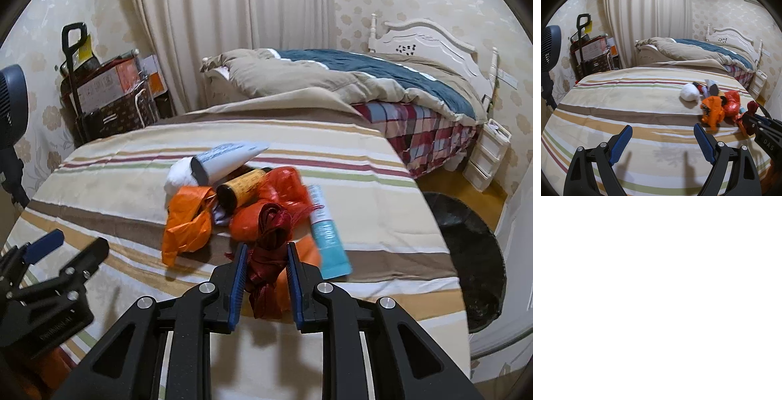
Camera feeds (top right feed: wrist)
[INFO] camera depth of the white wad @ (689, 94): 7.5in
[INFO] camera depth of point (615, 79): 11.8in
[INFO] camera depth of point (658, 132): 6.0in
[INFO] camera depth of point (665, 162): 4.5in
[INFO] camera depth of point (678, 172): 3.9in
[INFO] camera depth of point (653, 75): 12.2in
